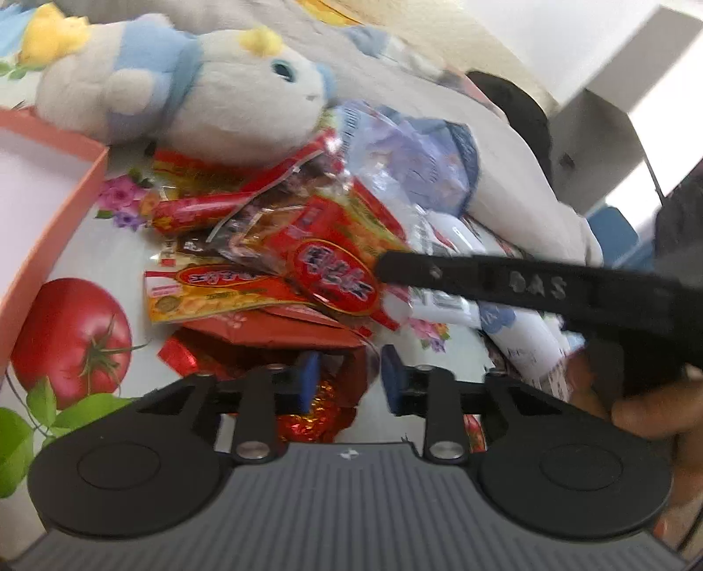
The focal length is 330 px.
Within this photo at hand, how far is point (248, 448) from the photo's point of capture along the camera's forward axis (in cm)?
6.0

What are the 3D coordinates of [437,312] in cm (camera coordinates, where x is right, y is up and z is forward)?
(6.0, -2.6, 22.2)

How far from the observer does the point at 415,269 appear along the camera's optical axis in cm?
13.9

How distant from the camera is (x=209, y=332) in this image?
0.143 metres

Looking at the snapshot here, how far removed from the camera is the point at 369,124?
293 mm

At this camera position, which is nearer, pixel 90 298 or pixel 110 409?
pixel 110 409

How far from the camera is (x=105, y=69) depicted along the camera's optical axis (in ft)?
0.400

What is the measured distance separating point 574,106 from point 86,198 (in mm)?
2336

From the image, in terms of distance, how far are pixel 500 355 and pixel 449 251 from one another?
162mm

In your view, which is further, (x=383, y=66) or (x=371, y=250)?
(x=383, y=66)

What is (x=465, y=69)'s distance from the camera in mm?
1476

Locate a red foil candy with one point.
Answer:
[317, 413]

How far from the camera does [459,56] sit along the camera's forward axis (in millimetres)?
1428

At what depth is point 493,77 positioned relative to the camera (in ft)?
3.307

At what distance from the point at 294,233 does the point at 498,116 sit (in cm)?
85.7

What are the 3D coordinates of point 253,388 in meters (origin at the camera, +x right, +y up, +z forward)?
(-0.027, -0.032, 0.086)

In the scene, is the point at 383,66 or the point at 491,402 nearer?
the point at 491,402

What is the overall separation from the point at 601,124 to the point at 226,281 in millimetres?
2412
